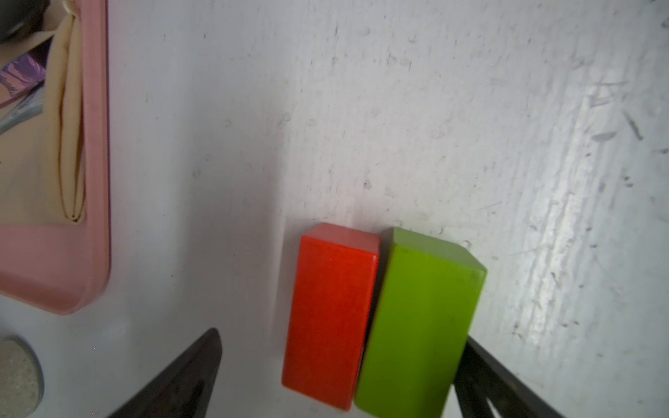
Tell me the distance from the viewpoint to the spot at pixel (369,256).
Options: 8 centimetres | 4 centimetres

8 centimetres

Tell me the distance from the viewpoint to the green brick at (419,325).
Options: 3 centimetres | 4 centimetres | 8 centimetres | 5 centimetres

8 centimetres

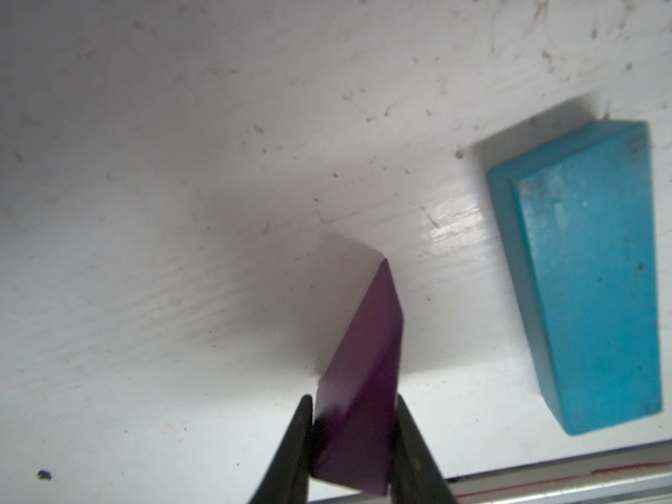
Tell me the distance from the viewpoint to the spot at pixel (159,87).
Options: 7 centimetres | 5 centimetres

7 centimetres

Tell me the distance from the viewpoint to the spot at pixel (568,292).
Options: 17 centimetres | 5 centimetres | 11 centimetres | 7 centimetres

7 centimetres

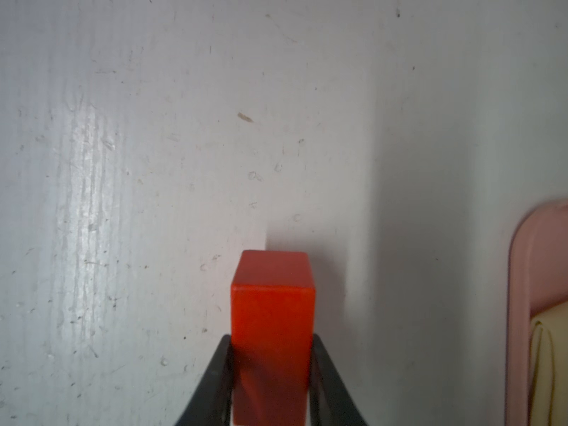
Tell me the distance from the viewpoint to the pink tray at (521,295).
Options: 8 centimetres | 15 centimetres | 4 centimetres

15 centimetres

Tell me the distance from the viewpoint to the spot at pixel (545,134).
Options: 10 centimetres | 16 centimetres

16 centimetres

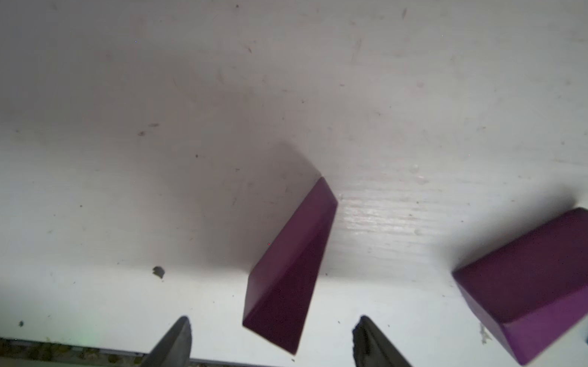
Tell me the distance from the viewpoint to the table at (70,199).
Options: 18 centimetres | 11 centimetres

11 centimetres

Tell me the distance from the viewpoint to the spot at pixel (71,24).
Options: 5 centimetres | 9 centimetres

9 centimetres

